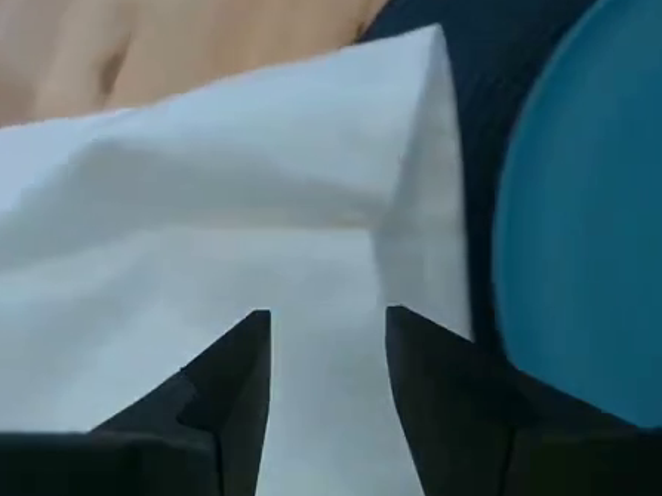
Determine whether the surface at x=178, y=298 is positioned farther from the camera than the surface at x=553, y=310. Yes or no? Yes.
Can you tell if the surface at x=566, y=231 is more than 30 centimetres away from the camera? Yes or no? No.
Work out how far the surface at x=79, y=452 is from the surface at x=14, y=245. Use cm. 18.3
